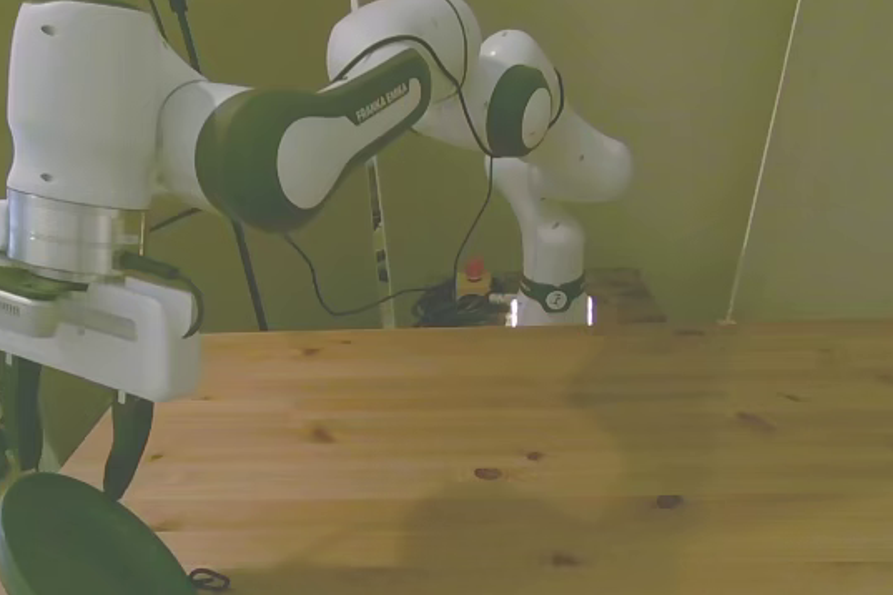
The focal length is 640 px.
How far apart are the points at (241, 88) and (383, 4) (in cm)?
23.7
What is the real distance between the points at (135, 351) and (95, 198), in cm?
10.2
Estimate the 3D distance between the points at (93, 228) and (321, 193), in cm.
15.0
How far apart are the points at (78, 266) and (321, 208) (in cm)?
16.6
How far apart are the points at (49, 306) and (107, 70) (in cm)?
16.8
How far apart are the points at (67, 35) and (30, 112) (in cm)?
5.1
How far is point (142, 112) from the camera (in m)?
0.43
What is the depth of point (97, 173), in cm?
41.6
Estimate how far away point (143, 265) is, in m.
0.44
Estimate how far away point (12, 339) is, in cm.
47.0
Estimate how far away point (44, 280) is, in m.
0.43
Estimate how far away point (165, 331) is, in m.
0.43
